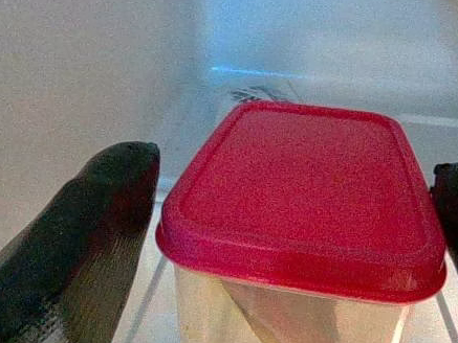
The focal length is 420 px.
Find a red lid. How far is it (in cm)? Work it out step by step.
Position in the image: (301, 190)
Edges: (178, 181), (435, 214)
Size in the image = sqrt((435 - 178)**2 + (214 - 181)**2) = 259 px
Actual size ~ 5.8 cm
Depth = focal length * actual size / size in the image = 420 * 5.8 / 259 = 9.4 cm
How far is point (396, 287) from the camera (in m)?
0.078
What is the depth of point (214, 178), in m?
0.099
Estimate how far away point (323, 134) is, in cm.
12.4
